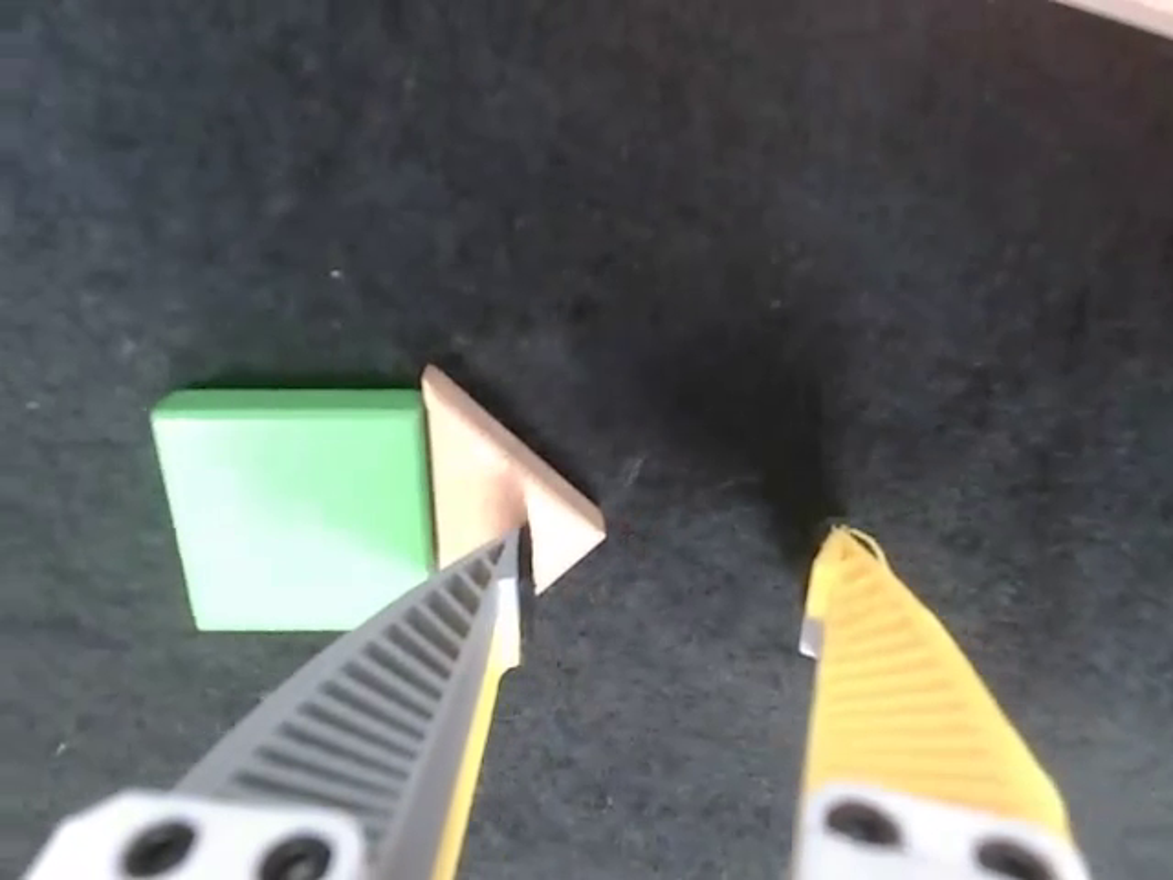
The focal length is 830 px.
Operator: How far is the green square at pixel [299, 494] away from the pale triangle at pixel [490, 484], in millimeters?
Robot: 26
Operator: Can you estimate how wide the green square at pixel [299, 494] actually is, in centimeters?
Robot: 3.5
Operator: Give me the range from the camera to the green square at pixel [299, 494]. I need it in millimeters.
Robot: 114
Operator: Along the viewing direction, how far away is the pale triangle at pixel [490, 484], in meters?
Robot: 0.116
